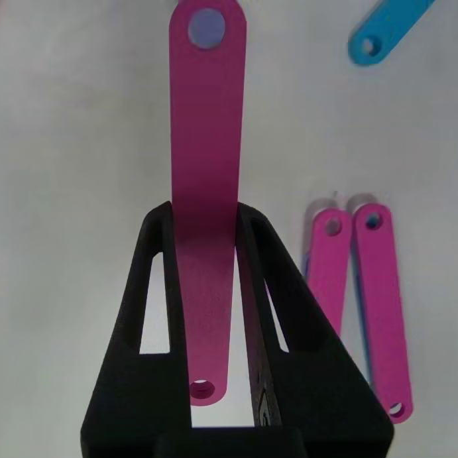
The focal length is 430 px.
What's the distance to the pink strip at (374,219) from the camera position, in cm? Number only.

21.9

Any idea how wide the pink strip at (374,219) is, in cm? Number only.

2.2

